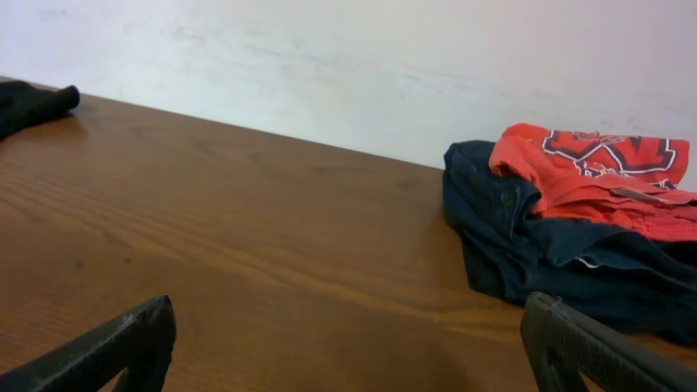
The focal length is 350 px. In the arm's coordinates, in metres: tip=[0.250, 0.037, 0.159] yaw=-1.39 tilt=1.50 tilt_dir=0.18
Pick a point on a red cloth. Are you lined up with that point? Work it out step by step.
Red cloth: pixel (606, 178)
Where the gripper would land if it went straight down: below the image
Error right in the image ≈ 0.267 m
Error up in the image ≈ 0.254 m
Image right, in the arm's axes = (cos(yaw), sin(yaw)) = (cos(-1.39), sin(-1.39)) = (0.180, -0.984)
Image up, in the arm's axes = (-sin(yaw), cos(yaw)) = (0.984, 0.180)
Move = error right * image right + error up * image up = 0.267 * (0.180, -0.984) + 0.254 * (0.984, 0.180) = (0.298, -0.217) m
Target = tip + move = (0.250, 0.037) + (0.298, -0.217) = (0.548, -0.180) m
Distance to move = sqrt(0.298^2 + (-0.217)^2) = 0.369 m
Lined up (within 0.02 m)? 0.369 >= 0.02, so no
